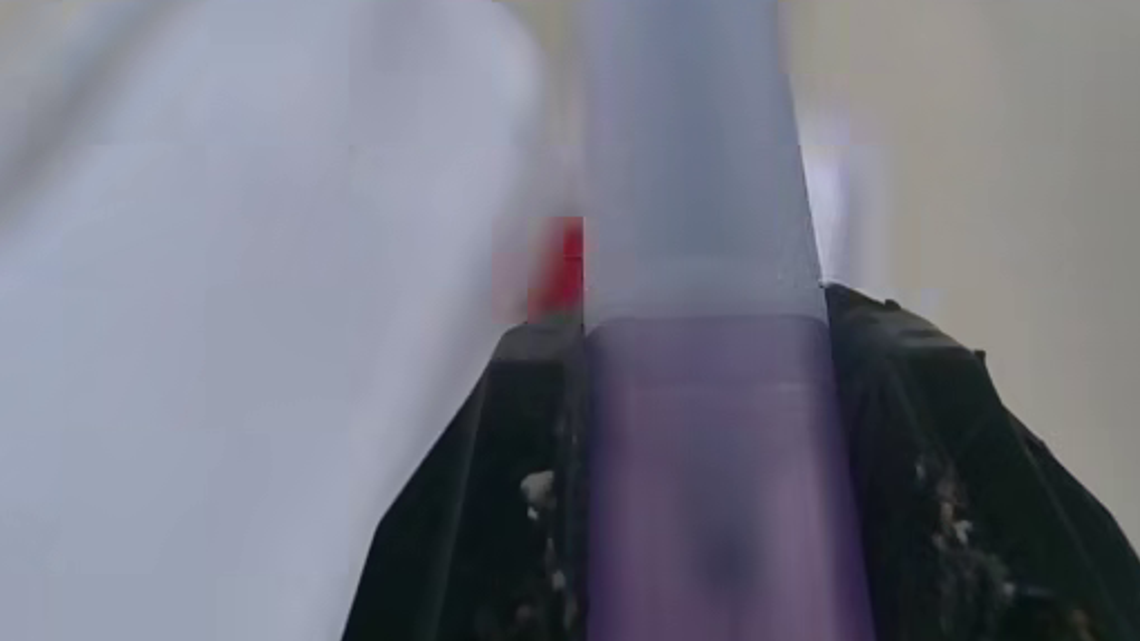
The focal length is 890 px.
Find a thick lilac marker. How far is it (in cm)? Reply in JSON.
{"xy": [727, 563], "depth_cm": 7.7}
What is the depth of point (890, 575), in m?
0.073
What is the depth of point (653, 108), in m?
0.109
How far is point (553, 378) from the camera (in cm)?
7.7
